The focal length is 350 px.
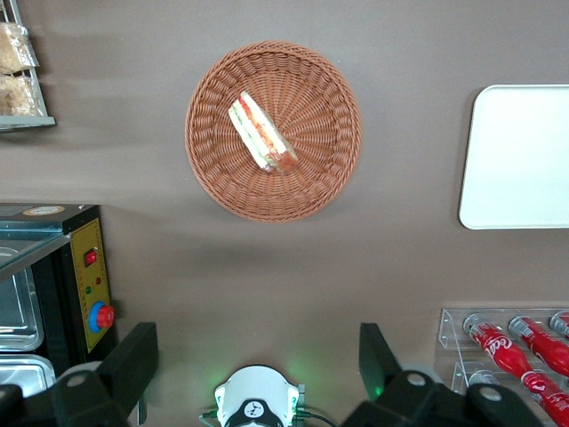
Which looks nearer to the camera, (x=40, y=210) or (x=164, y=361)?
(x=40, y=210)

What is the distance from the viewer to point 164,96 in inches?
23.78

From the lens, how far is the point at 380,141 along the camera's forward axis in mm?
631

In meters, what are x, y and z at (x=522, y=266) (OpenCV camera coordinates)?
(0.485, 0.100, 0.706)

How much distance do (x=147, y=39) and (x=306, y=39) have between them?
0.881ft

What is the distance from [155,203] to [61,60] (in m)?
0.284

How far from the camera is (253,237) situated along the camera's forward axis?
0.680m

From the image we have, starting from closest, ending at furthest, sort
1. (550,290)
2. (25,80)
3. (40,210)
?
(25,80) → (40,210) → (550,290)

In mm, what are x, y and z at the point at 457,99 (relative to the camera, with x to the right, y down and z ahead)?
(304, -212, 612)

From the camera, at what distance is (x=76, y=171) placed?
63.8 centimetres

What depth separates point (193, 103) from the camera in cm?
55.7

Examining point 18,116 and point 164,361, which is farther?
point 164,361

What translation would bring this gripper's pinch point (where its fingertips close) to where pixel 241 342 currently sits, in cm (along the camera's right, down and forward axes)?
(-8.7, 21.9, 58.4)

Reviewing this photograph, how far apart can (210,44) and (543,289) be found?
817 mm

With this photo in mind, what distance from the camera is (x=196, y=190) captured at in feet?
2.140

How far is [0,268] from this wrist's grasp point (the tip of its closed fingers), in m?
0.411

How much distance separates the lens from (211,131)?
0.607m

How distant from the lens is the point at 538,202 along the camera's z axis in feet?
2.176

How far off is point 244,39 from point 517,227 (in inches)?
24.60

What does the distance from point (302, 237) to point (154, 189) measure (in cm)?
29.8

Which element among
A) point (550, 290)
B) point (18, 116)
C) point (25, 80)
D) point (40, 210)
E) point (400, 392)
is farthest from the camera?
point (550, 290)

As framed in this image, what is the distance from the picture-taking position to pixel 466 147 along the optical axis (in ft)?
2.085

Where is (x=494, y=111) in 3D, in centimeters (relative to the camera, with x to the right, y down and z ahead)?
(37.3, -19.1, 61.5)

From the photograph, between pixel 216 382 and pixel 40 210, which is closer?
pixel 40 210

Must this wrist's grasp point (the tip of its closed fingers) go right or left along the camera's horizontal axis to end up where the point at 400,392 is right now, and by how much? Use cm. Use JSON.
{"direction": "right", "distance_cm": 4.5}

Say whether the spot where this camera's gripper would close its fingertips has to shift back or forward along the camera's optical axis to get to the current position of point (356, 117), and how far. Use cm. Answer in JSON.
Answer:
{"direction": "forward", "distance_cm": 40.6}

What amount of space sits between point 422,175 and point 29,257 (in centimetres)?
64.5
